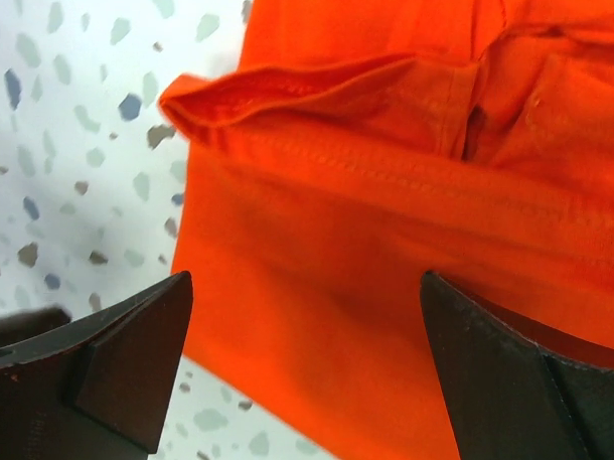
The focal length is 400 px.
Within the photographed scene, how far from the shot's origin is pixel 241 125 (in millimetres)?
158

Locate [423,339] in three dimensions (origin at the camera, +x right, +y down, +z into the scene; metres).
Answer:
(0.047, 0.045, 0.160)

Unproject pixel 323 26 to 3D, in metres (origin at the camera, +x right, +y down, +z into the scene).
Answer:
(0.006, -0.074, 0.143)

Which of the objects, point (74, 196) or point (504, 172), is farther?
point (74, 196)

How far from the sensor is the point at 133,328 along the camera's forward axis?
3.90 inches

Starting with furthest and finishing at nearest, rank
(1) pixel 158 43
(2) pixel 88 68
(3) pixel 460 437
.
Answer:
(2) pixel 88 68 > (1) pixel 158 43 > (3) pixel 460 437

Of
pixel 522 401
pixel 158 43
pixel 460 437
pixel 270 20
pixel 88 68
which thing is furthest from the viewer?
pixel 88 68

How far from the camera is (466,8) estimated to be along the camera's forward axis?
0.115 metres

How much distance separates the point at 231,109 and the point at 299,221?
0.052m

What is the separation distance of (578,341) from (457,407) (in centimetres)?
4.4

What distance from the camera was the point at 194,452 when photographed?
0.262 meters

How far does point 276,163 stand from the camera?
0.156 m

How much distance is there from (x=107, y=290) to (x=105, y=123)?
0.104m

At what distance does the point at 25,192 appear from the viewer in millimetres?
254

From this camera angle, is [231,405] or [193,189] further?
[231,405]

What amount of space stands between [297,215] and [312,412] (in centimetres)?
10.2

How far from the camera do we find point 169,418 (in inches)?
10.31

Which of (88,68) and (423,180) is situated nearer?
(423,180)

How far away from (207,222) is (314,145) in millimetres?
73

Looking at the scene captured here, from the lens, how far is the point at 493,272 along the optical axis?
13.5 cm

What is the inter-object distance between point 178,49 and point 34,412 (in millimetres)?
165

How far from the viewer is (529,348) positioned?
76mm

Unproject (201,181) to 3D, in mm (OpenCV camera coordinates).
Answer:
(-49, -22, 184)
